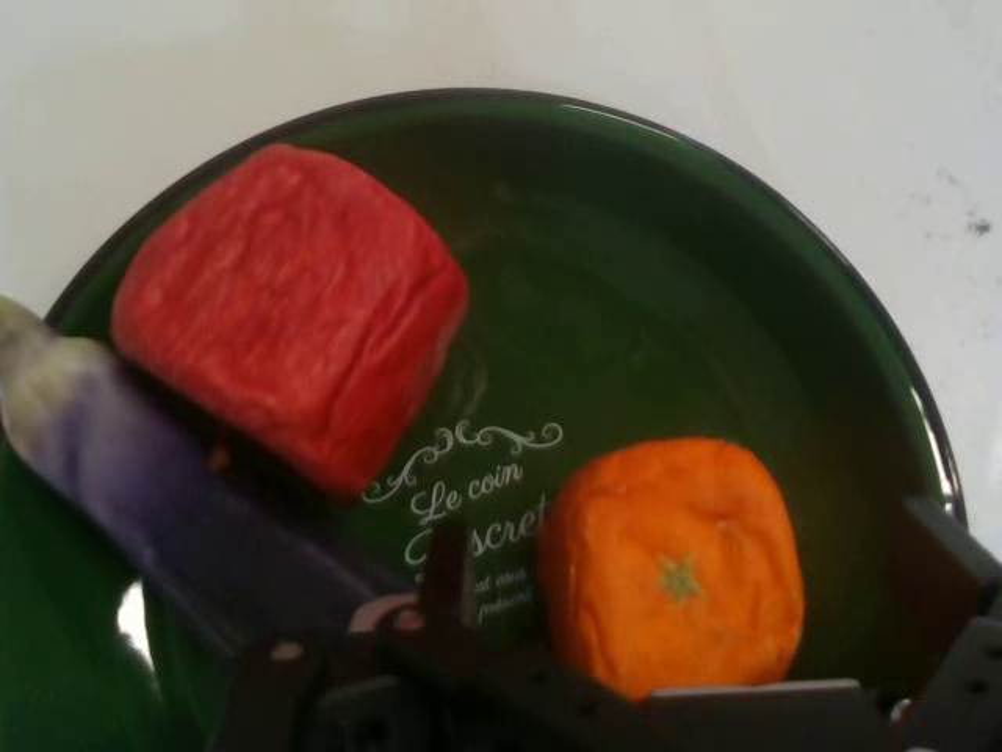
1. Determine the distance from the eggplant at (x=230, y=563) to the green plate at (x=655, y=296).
12.1 centimetres
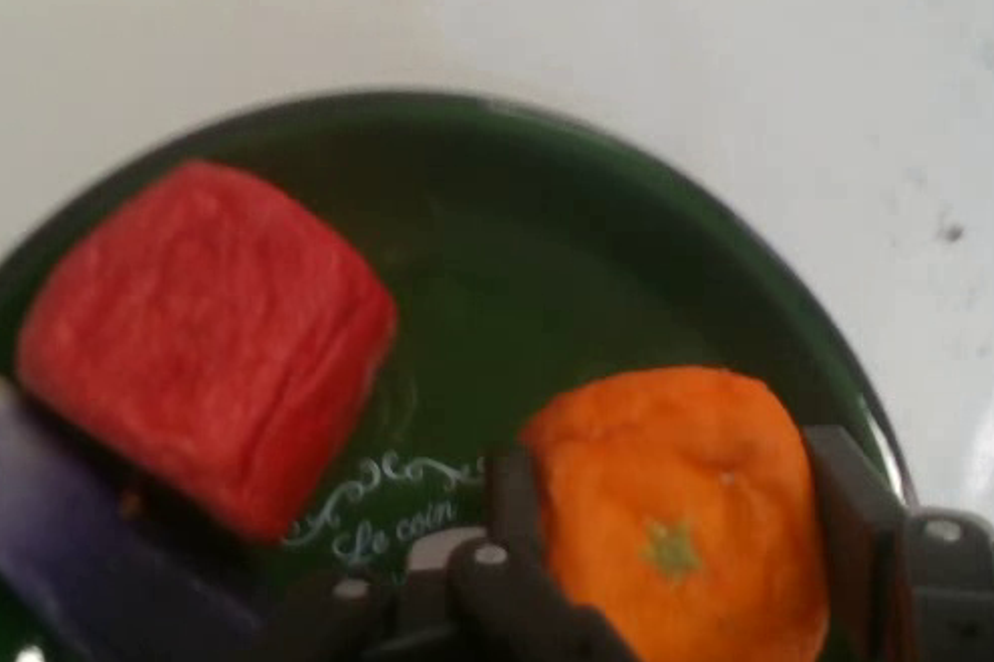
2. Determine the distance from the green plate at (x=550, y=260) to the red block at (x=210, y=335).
9.0 centimetres
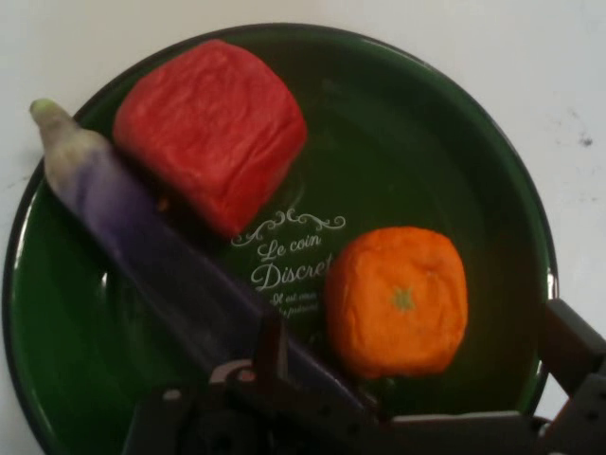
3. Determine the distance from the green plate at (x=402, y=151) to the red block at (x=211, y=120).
9.7 centimetres
